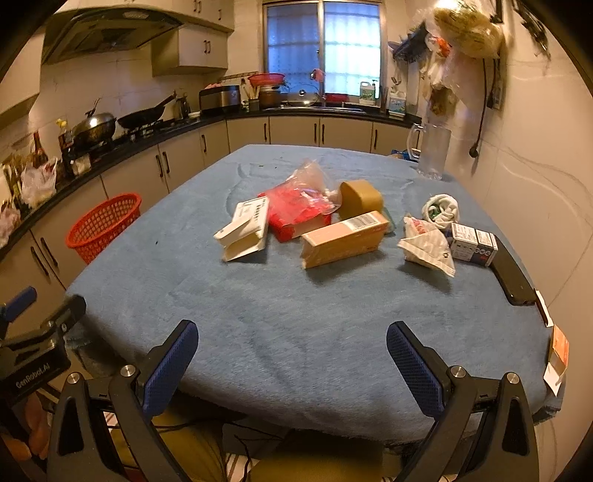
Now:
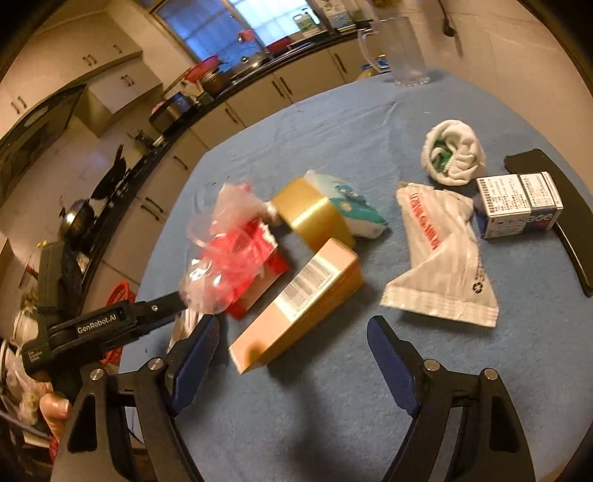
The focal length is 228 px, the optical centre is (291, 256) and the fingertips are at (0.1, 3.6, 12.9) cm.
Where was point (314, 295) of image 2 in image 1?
[367, 226]
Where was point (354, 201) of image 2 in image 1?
[383, 208]
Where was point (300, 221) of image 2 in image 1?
[363, 195]
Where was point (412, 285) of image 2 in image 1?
[413, 243]
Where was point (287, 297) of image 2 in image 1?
[351, 221]
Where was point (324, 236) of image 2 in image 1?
[372, 209]
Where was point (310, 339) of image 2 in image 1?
[338, 264]
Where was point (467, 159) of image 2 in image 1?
[448, 216]
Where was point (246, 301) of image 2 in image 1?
[295, 232]
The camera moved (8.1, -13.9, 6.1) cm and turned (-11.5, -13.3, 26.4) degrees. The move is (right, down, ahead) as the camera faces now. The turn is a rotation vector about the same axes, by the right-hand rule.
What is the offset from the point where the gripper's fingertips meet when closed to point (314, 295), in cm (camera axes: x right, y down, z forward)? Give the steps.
Match in image 1: (367, 226)
Lens distortion: small
Without the rotation = (367, 226) rotated by (11.5, 13.3, -26.4) degrees = (400, 122)
Disparity in y = 122 − 295 = -173 px
Pixels from centre = 122 − 256 = -134 px
Depth = (focal length × move down − pixels from centre × move ahead) ÷ disparity = (228 × (-13.9) − (-134) × 6.1) ÷ (-173) = (-3169.2 − (-817.4)) ÷ (-173) = -2351.8 ÷ (-173) = 13.6 cm
Right of the camera = (x − centre x) × depth ÷ focal length = (314 − 291) × 13.6 ÷ 228 = 1.4 cm
Down from the camera = (y − centre y) × depth ÷ focal length = (295 − 256) × 13.6 ÷ 228 = 2.3 cm
Offset = (right, down, depth) − fingertips = (1.4, 2.3, 13.6) − (0.1, 3.6, 12.9) = (1.3, -1.3, 0.7) cm
Between the fingers? maybe
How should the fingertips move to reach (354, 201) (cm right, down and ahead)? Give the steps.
Match in image 1: (383, 208)
Lens distortion: too large to triangulate
Depth by eye ≈ 17.2 cm
Right of the camera ≈ 4.9 cm
Down from the camera ≈ -4.3 cm
Offset = (right, down, depth) − fingertips = (4.9, -4.3, 17.2) − (0.1, 3.6, 12.9) = (4.8, -7.9, 4.3) cm
Between the fingers? no
